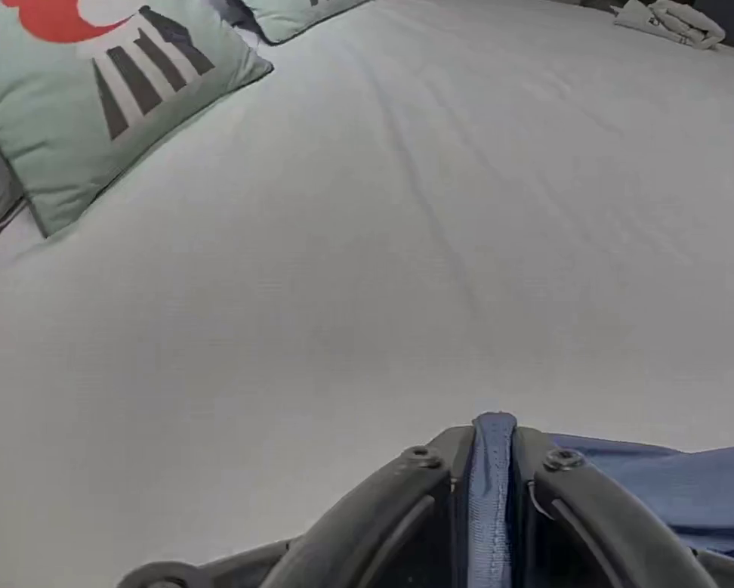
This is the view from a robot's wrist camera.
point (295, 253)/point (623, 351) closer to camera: point (623, 351)
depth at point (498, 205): 365 mm
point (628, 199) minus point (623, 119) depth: -104 mm
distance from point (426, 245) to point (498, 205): 83 mm
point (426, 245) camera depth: 343 mm
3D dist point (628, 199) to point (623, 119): 191 mm
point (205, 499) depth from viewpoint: 239 mm
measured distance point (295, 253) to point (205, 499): 199 mm
